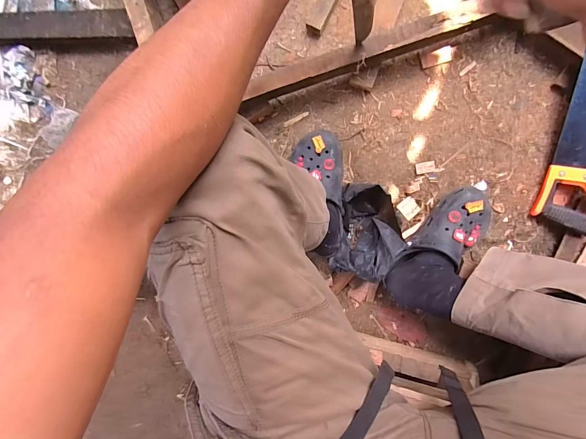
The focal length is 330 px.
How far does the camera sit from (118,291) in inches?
5.72

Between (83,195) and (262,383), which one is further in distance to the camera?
(262,383)

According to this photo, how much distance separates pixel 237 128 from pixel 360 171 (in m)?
0.48

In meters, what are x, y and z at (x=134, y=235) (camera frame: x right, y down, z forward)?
(-0.076, 0.007, 0.163)

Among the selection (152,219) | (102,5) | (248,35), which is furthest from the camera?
(102,5)

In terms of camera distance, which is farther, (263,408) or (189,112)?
(263,408)

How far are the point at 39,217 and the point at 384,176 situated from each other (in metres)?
0.62

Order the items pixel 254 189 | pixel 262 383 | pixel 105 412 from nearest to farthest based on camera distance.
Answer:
pixel 254 189
pixel 262 383
pixel 105 412

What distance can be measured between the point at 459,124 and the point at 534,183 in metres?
0.18

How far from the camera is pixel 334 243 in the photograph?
67.5 centimetres

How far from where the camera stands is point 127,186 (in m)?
0.16

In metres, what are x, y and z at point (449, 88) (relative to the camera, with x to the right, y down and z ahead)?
(0.309, -0.258, 0.651)

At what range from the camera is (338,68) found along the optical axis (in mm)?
598

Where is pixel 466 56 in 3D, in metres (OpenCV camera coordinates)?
(0.338, -0.319, 0.645)

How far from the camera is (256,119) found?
0.69 meters

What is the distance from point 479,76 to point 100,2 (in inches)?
31.99

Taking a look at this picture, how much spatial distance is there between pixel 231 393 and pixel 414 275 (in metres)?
0.42

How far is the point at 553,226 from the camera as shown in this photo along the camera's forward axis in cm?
64.9

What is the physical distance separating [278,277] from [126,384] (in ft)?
2.47

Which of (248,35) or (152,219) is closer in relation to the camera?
(152,219)

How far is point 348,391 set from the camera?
32.8cm

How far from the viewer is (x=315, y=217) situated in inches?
18.66

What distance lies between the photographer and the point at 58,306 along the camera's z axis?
12.5cm
